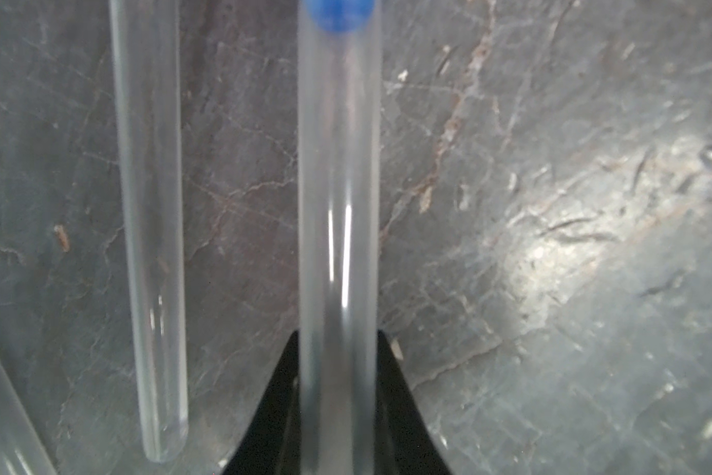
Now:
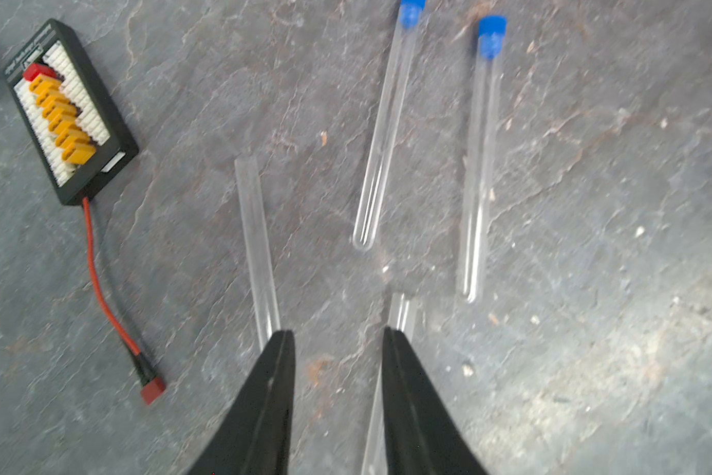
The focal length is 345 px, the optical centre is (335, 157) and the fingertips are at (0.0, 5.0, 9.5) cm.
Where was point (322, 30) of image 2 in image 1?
out of view
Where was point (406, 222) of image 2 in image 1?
[242, 392]
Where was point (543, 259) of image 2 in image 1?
[501, 466]
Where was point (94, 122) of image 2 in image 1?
out of view
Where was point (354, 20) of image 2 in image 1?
out of view
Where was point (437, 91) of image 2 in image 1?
[259, 126]
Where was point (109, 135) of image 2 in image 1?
out of view
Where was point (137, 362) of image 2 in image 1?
out of view
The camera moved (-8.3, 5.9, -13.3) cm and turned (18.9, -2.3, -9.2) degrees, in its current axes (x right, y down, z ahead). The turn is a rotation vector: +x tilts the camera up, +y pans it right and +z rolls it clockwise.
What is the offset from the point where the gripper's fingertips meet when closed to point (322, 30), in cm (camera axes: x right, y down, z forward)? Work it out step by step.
Same point in image 1: out of view, so can't triangulate
Depth by eye ≈ 25.1 cm
Right of the camera ≈ -1.0 cm
Down from the camera ≈ -8.7 cm
From the fingertips = (right, down, depth) - fingertips = (-1.0, -8.7, 25.1) - (0.0, 5.0, 9.5) = (-1.0, -13.7, 15.6) cm
Between the fingers? no
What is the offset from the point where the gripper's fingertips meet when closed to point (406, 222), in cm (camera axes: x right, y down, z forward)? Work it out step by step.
Same point in image 1: (242, 392)
Lens distortion: small
With the camera's turn undone = (242, 392) rotated by (-18.9, 2.3, 9.2) degrees = (166, 583)
Shift in y = 583 - 222 = 361 px
Pixels from centre = 583 - 157 = 426 px
Depth = (focal length · move down - pixels from centre · move ahead) / shift = (345 · 5.9 - 426 · (-13.3)) / 361 = (2035.5 - (-5665.8)) / 361 = 7701.3 / 361 = 21.3 cm
Right of the camera ≈ 4.4 cm
Down from the camera ≈ 3.8 cm
From the fingertips = (right, down, depth) - fingertips = (4.4, 3.8, 21.3) - (0.0, 5.0, 9.5) = (4.4, -1.2, 11.8) cm
Between the fingers? no
